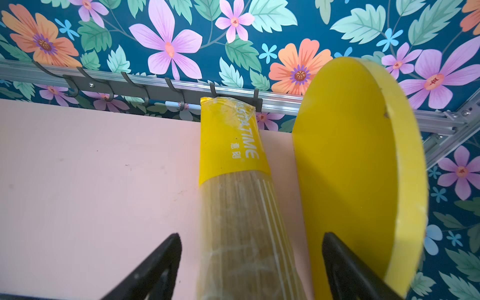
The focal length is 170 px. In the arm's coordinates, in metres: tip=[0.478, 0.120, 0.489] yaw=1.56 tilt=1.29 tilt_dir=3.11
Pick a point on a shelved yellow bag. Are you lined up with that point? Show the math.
Shelved yellow bag: at (234, 160)
Where the gripper would land if it went straight down: (246, 258)
Offset right in the picture: about -0.012 m
Offset up in the picture: about 0.083 m
Picture right, in the arm's axes = (cos(yaw), sin(yaw)) = (cos(1.56), sin(1.56)) = (0.011, 1.000)
Picture up, in the arm's axes = (-sin(yaw), cos(yaw)) = (-1.000, 0.011)
Move = offset right * picture right + offset up * picture up = -0.012 * (0.011, 1.000) + 0.083 * (-1.000, 0.011) = (-0.083, -0.011) m
Target = tip + move = (0.478, 0.120) + (-0.083, -0.011) = (0.395, 0.109) m
Length of the move = sqrt((-0.083)^2 + (-0.011)^2) = 0.084 m
Lined up (within 0.02 m)? 0.084 >= 0.02, so no
